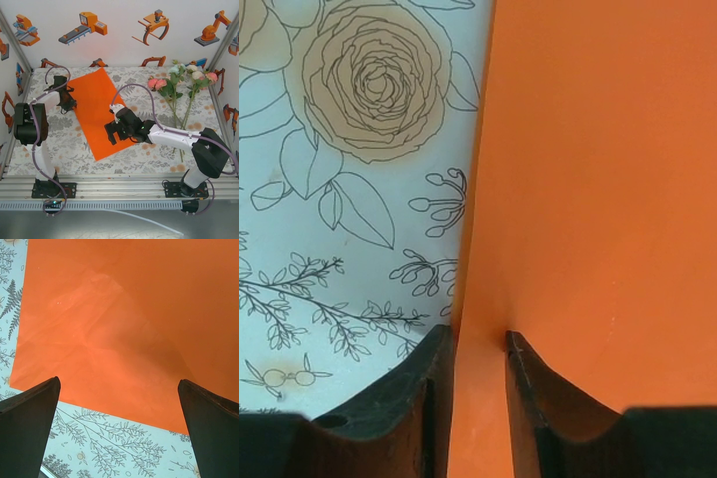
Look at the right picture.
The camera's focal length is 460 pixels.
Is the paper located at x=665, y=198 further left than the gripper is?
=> No.
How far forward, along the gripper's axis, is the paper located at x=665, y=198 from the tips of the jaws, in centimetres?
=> Estimated 3.6 cm.
